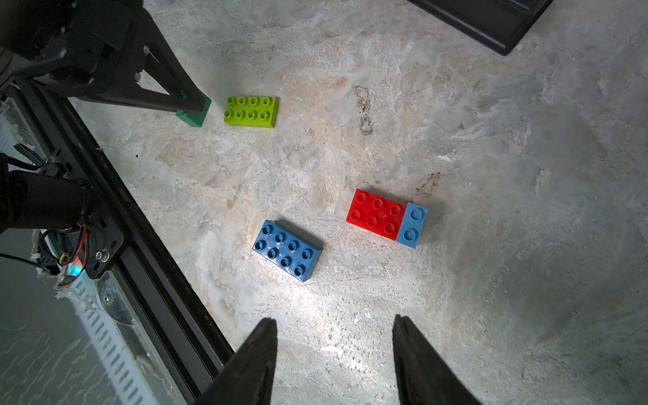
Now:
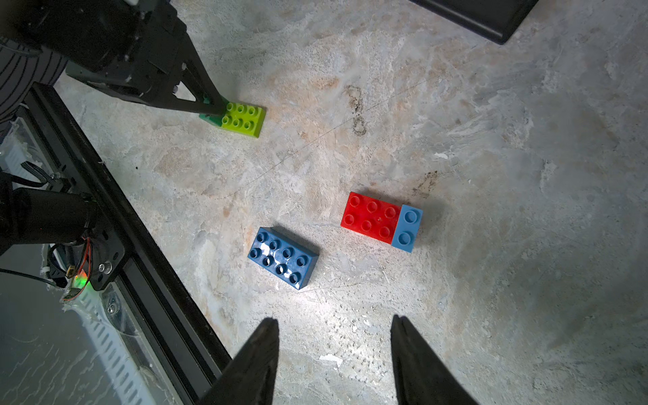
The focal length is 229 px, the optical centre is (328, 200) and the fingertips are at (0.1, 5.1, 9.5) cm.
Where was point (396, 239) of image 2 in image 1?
[401, 235]
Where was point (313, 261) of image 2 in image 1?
[317, 254]
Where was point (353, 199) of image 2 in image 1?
[360, 196]
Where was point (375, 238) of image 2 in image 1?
[379, 234]
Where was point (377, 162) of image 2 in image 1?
[382, 162]
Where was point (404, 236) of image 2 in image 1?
[409, 232]
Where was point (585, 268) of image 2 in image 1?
[573, 268]
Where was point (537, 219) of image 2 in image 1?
[532, 221]
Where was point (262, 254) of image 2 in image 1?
[266, 246]
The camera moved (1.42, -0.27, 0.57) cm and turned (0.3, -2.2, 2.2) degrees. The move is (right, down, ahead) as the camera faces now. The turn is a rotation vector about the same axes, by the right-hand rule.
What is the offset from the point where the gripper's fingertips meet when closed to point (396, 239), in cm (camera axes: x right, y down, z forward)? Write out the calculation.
In image 1: (401, 235)
Lens distortion: small
Corrected for the turn = (401, 235) rotated by (-0.3, 2.2, -2.2) degrees = (412, 234)
Parallax in x = 412 - 396 = 16 px
Pixels from centre = 412 - 328 = 84 px
Depth = (focal length * move right - pixels from centre * move ahead) / parallax = (229 * 1.42 - 84 * 0.57) / 16 = (325.18 - 47.88) / 16 = 277.3 / 16 = 17.3 cm
Right of the camera ~ 5.1 cm
Down from the camera ~ 2.7 cm
Offset = (right, down, depth) - fingertips = (5.1, 2.7, 17.3) - (0.1, 5.1, 9.5) = (5.0, -2.4, 7.8) cm
Would the fingertips close on that exact spot? no
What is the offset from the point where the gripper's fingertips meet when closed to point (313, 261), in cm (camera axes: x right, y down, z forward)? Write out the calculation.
In image 1: (317, 254)
Lens distortion: small
Corrected for the turn = (317, 254) rotated by (-0.3, 2.2, -2.2) degrees = (328, 255)
Parallax in x = 328 - 313 = 15 px
Pixels from centre = 328 - 328 = 0 px
Depth = (focal length * move right - pixels from centre * move ahead) / parallax = (229 * 1.42 - 0 * 0.57) / 15 = (325.18 - 0) / 15 = 325.18 / 15 = 21.7 cm
Right of the camera ~ -1.5 cm
Down from the camera ~ 5.4 cm
Offset = (right, down, depth) - fingertips = (-1.5, 5.4, 21.7) - (0.1, 5.1, 9.5) = (-1.6, 0.3, 12.2) cm
Would the fingertips close on that exact spot? no
